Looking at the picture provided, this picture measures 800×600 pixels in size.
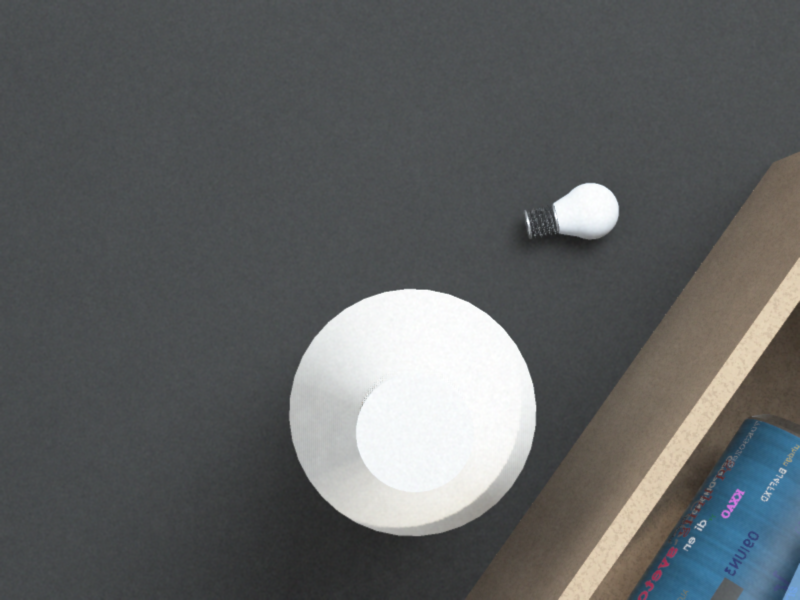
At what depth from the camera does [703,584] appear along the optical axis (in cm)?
74.0

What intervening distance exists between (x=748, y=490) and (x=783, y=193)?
10.5 centimetres

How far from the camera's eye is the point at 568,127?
0.84 metres

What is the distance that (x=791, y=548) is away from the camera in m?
0.74

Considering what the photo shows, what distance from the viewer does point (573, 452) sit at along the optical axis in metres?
0.82

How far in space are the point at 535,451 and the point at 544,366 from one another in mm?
34

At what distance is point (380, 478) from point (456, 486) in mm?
85

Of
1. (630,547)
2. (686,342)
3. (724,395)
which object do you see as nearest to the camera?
(724,395)

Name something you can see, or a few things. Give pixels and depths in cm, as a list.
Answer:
- bulb (576,214): 82.2 cm

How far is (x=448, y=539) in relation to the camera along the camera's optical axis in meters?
0.84

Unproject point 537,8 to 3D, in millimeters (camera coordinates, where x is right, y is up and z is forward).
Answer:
(54, 115, 842)

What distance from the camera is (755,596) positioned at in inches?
28.87

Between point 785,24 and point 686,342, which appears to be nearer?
point 686,342

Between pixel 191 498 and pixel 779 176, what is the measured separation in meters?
0.26

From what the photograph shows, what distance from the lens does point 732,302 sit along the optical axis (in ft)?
2.26

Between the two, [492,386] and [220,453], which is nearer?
[492,386]

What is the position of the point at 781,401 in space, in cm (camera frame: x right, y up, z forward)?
(15.0, -4.0, 83.8)

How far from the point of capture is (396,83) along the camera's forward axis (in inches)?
33.15
